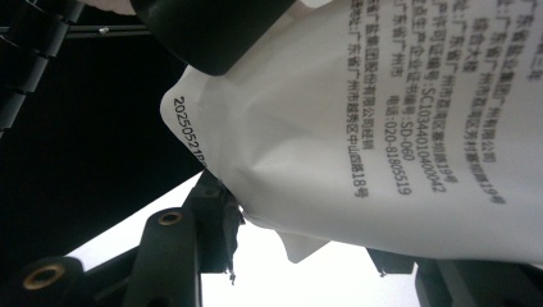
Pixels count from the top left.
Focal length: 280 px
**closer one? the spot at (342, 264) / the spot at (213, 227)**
the spot at (213, 227)

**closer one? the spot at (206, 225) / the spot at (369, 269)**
the spot at (206, 225)

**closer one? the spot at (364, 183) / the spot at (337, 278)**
the spot at (364, 183)

